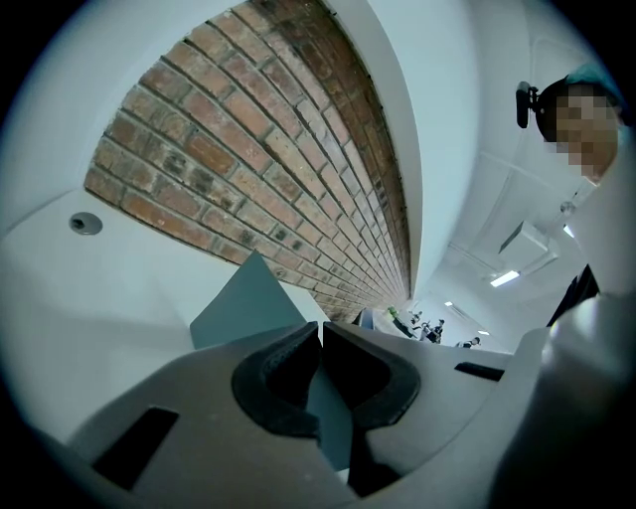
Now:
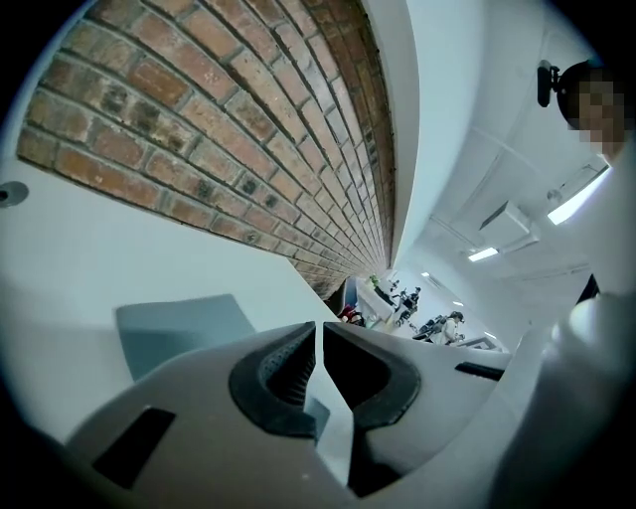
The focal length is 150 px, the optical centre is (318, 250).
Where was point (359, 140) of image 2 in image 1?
[369, 189]
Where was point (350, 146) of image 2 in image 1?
[362, 195]
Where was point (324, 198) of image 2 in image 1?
[341, 239]
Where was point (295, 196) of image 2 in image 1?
[316, 240]
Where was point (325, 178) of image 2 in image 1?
[341, 224]
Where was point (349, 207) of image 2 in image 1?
[363, 245]
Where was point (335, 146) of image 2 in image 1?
[349, 198]
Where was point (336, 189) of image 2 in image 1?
[351, 231]
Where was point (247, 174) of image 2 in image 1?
[280, 226]
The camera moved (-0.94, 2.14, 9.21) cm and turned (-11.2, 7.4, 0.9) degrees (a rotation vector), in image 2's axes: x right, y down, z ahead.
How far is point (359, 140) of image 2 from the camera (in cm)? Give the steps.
In image 1: (369, 189)
Lens distortion: too large to triangulate
Estimated depth ≈ 45.3 cm
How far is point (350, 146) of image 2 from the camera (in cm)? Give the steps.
In image 1: (362, 195)
Lens distortion: too large to triangulate
Estimated depth ≈ 44.9 cm
